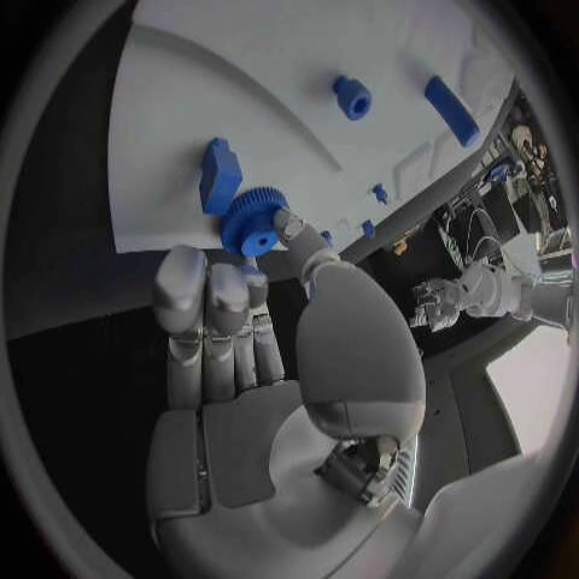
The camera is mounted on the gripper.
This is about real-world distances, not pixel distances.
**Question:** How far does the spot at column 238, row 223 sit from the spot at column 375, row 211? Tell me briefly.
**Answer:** 23.4 cm

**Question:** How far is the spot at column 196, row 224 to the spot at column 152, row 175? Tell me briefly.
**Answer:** ~4.9 cm

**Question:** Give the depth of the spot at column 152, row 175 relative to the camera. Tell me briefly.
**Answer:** Estimated at 5.9 cm.

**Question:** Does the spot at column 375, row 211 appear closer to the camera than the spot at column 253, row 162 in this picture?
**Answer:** No

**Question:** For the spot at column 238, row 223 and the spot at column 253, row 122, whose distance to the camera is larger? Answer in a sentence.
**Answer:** The more distant is the spot at column 238, row 223.

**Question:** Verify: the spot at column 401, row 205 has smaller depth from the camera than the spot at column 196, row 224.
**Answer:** No

